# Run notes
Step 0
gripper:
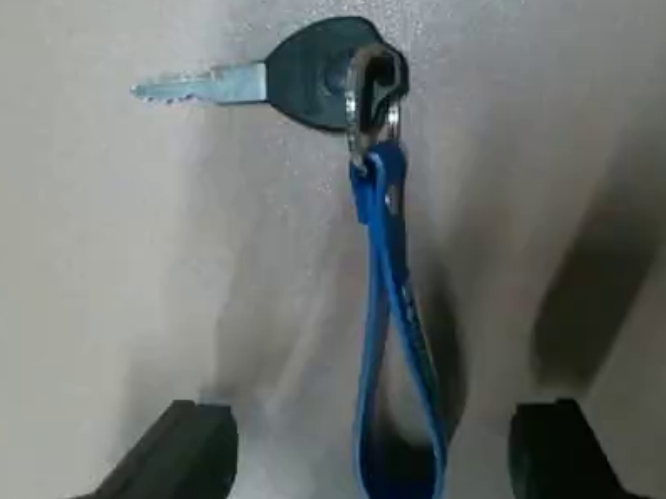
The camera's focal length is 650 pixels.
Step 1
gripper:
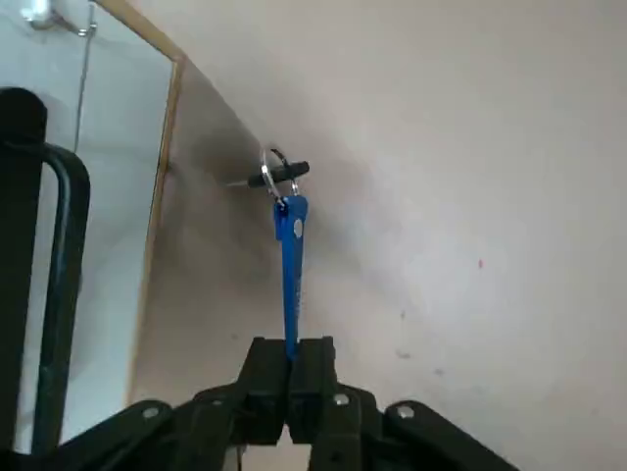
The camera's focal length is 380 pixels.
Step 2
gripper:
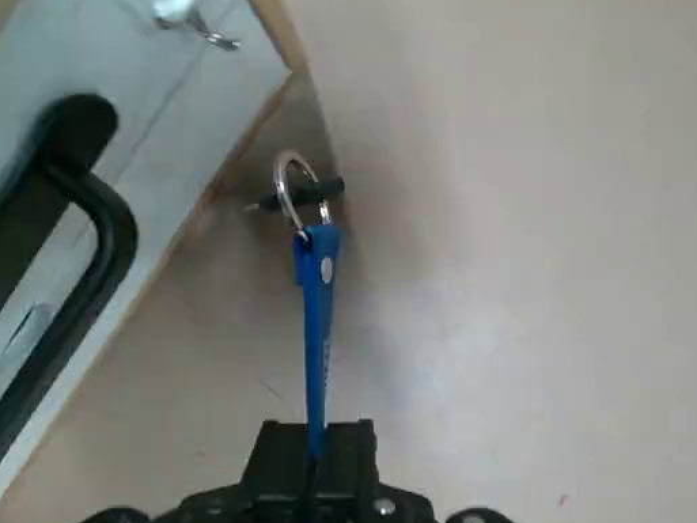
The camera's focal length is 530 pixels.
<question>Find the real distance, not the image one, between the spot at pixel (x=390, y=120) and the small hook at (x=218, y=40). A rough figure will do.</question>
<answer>130 millimeters.</answer>
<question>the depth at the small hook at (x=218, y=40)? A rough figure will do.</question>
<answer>193 millimeters.</answer>
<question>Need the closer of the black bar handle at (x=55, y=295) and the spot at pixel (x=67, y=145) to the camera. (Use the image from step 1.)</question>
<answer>The black bar handle at (x=55, y=295).</answer>
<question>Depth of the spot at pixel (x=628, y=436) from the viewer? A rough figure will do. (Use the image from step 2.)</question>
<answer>305 millimeters.</answer>
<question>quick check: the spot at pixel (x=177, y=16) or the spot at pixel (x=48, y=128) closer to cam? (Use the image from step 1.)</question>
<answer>The spot at pixel (x=48, y=128).</answer>
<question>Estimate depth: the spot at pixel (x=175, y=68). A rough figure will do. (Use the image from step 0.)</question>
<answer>161 millimeters.</answer>
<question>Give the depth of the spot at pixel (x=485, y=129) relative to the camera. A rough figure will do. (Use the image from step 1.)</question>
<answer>302 millimeters.</answer>
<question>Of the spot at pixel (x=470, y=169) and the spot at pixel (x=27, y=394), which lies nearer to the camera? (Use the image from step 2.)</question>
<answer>The spot at pixel (x=27, y=394).</answer>
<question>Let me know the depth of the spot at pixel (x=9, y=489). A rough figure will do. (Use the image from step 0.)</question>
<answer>193 millimeters.</answer>
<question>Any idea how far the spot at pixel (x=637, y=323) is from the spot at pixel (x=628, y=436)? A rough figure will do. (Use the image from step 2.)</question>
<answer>69 millimeters.</answer>
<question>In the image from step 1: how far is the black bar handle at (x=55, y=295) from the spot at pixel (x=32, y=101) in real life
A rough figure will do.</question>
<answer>87 millimeters.</answer>
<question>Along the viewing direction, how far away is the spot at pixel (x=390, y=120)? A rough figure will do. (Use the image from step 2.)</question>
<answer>302 millimeters.</answer>
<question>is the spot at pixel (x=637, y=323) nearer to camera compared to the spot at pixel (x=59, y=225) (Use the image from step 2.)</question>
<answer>No.</answer>
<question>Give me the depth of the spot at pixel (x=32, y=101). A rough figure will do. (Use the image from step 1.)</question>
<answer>168 millimeters.</answer>
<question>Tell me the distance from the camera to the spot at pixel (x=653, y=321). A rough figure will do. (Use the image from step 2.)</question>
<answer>300 millimeters.</answer>
